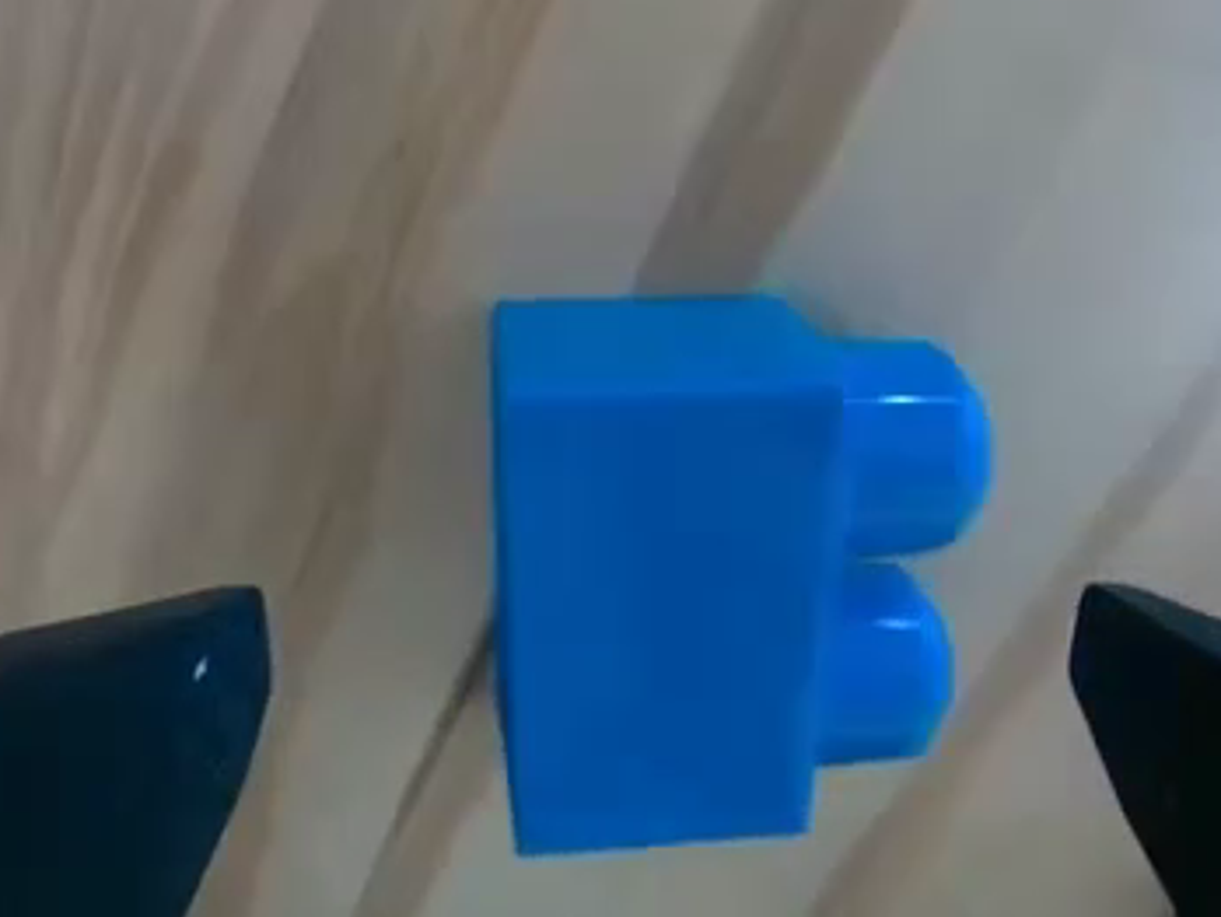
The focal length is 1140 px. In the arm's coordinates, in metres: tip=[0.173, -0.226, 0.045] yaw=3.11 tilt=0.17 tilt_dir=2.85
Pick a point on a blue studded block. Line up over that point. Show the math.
Blue studded block: pixel (666, 561)
Spot straight below the gripper: (638, 550)
Error right in the picture ≈ 0.003 m
Error up in the picture ≈ -0.001 m
Picture right, in the arm's axes = (cos(yaw), sin(yaw)) = (cos(3.11), sin(3.11)) = (-1.000, 0.032)
Picture up, in the arm's axes = (-sin(yaw), cos(yaw)) = (-0.032, -1.000)
Move = error right * picture right + error up * picture up = 0.003 * (-1.000, 0.032) + (-0.001) * (-0.032, -1.000) = (-0.003, 0.001) m
Goal = tip + move = (0.173, -0.226) + (-0.003, 0.001) = (0.170, -0.225) m
Length of the move = sqrt((-0.003)^2 + 0.001^2) = 0.003 m
Lined up to begin with (within 0.02 m)? 0.003 < 0.02, so yes
